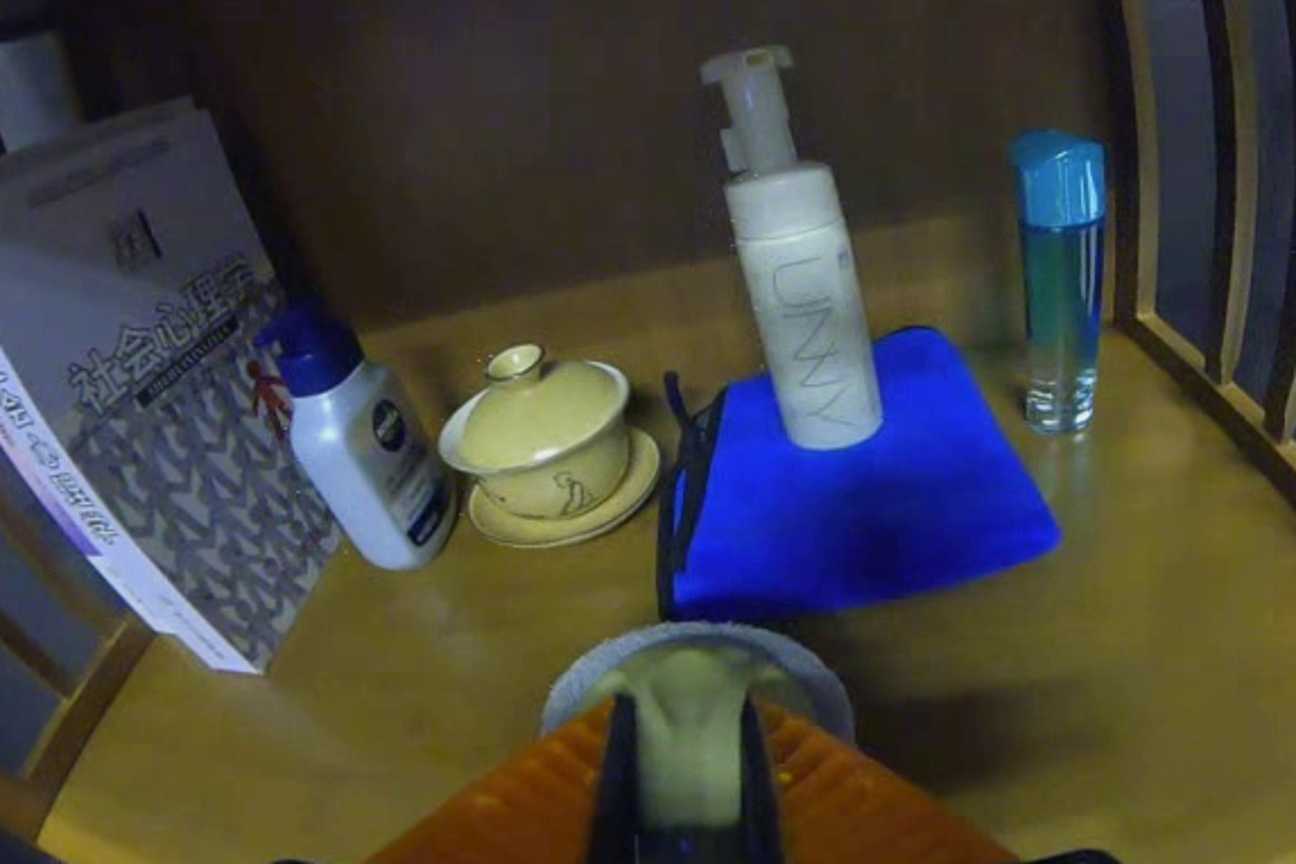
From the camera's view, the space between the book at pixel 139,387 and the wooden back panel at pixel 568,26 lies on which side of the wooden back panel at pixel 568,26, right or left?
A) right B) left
B
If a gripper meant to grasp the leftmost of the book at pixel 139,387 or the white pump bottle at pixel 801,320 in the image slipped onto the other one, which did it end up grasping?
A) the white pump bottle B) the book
A
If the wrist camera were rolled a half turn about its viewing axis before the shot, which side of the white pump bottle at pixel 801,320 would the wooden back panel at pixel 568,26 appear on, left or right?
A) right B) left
A
